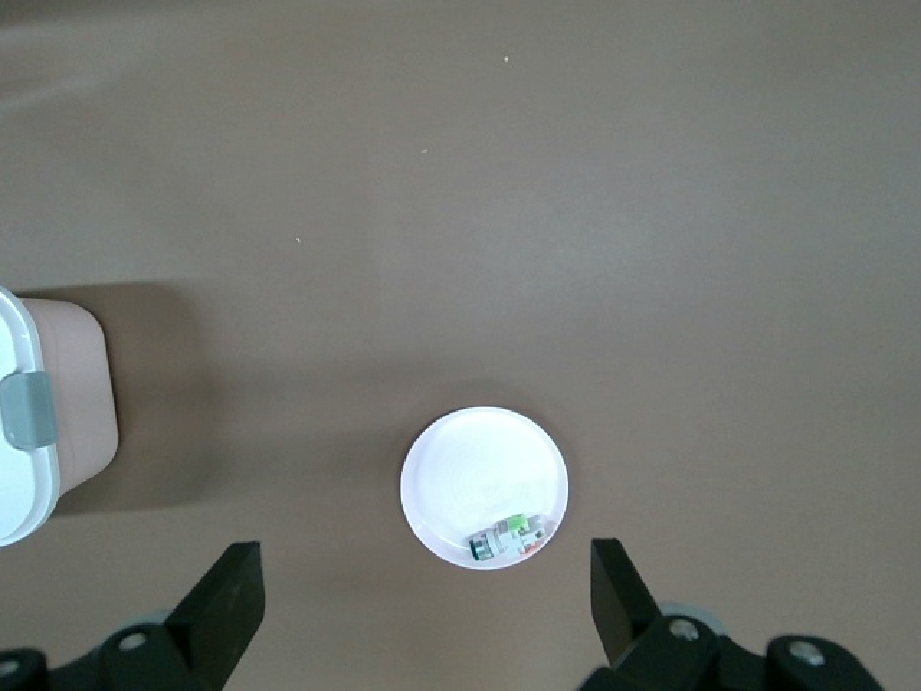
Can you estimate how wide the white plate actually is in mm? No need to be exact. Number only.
186
